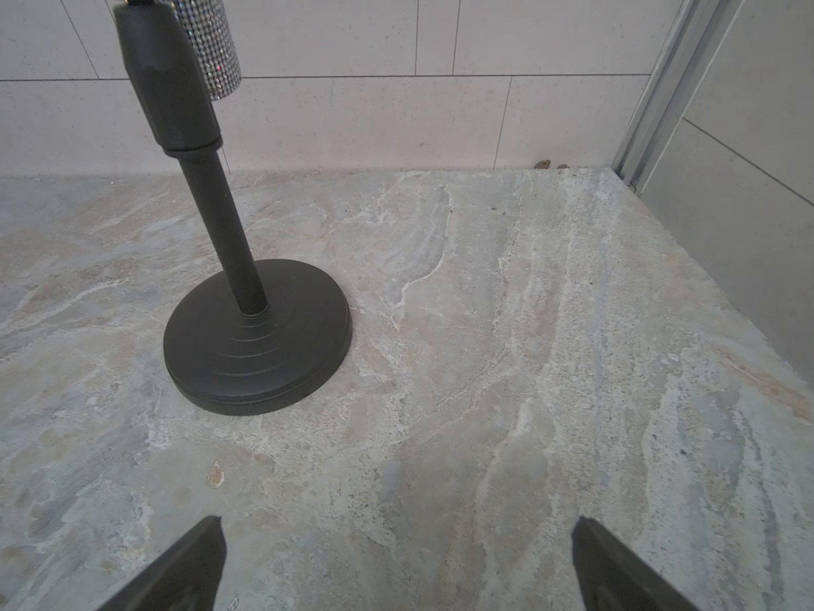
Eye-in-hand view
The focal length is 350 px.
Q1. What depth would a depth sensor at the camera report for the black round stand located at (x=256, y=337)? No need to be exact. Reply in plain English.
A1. The depth of the black round stand located at (x=256, y=337) is 22 cm.

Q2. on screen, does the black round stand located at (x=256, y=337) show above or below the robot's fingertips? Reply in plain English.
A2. The black round stand located at (x=256, y=337) appears above the robot's fingertips in the photo.

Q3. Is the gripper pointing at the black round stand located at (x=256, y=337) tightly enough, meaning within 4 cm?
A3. No

